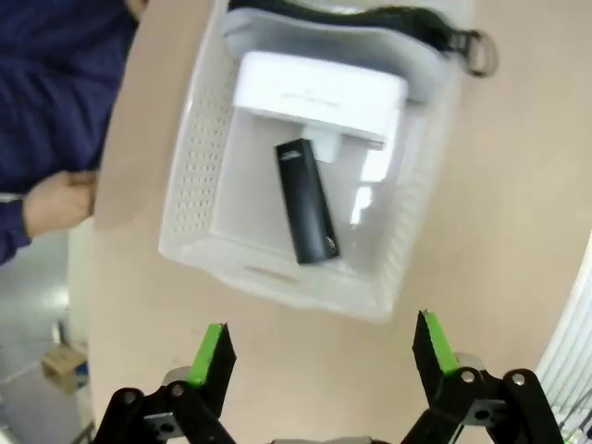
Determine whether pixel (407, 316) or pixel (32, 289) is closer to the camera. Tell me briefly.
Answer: Going with pixel (407, 316).
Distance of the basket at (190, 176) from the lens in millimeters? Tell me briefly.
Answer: About 301 mm from the camera.
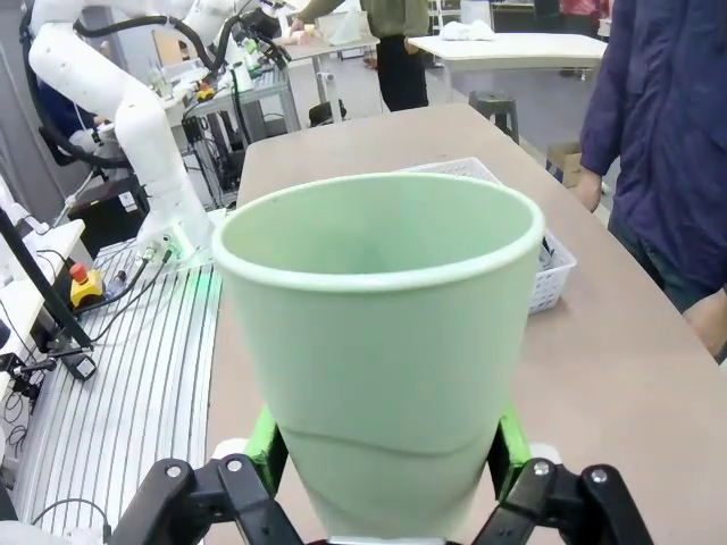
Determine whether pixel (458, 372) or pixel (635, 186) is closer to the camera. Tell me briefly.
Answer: Going with pixel (458, 372).
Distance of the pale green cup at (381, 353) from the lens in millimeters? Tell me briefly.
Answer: About 68 mm from the camera.
